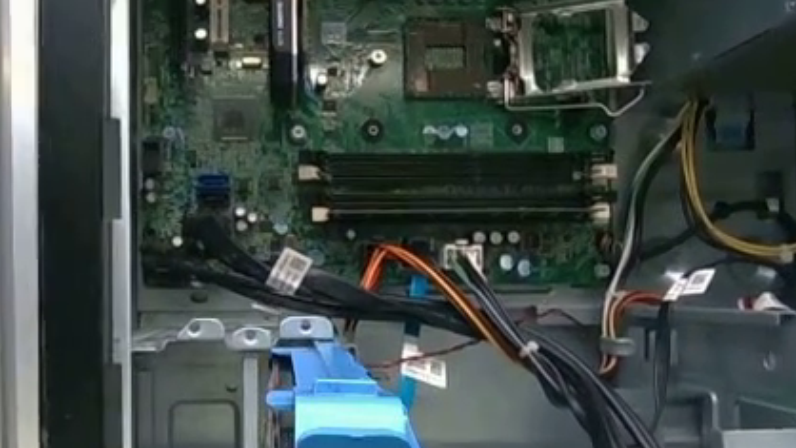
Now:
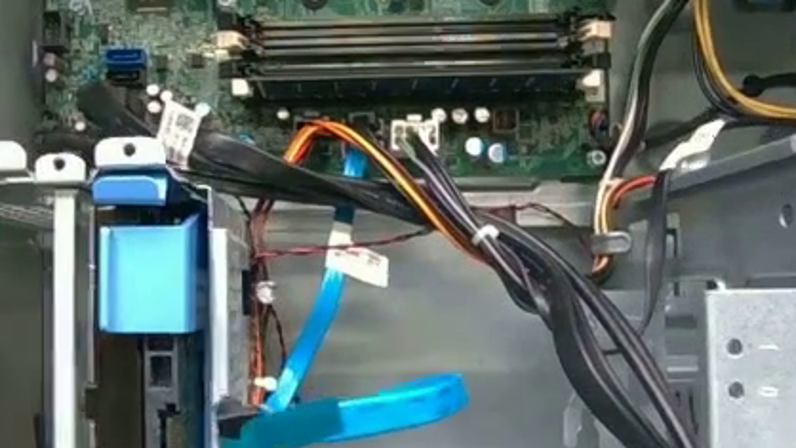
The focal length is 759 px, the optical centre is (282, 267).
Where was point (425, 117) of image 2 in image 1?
[470, 240]
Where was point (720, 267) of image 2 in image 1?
[713, 384]
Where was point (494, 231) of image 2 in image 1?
[535, 346]
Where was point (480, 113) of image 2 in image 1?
[512, 236]
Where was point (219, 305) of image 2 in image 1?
hidden
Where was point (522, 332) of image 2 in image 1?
[539, 409]
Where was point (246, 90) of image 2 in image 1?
[324, 217]
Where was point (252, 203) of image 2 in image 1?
[341, 323]
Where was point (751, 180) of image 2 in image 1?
[741, 327]
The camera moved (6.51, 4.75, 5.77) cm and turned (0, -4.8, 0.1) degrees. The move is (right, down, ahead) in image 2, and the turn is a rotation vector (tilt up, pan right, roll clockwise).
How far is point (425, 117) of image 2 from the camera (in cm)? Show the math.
Same point in image 1: (470, 240)
Lens distortion: small
Corrected for the turn = (470, 240) rotated by (0, 4.8, -0.1) degrees = (539, 239)
Parallax in y = 239 - 117 = 122 px
Pixels from centre = 239 - 267 = -28 px
Depth = (focal length · move down - pixels from centre · move ahead) / parallax = (759 · 4.75 - (-28) · 5.77) / 122 = (3605.25 - (-161.56)) / 122 = 3766.81 / 122 = 30.9 cm
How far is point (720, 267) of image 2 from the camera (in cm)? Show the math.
Same point in image 1: (713, 384)
Lens distortion: small
Corrected for the turn = (713, 384) rotated by (0, 4.8, -0.1) degrees = (802, 389)
Parallax in y = 389 - 267 = 122 px
Pixels from centre = 389 - 267 = 122 px
Depth = (focal length · move down - pixels from centre · move ahead) / parallax = (759 · 4.75 - 122 · 5.77) / 122 = (3605.25 - 703.94) / 122 = 2901.31 / 122 = 23.8 cm
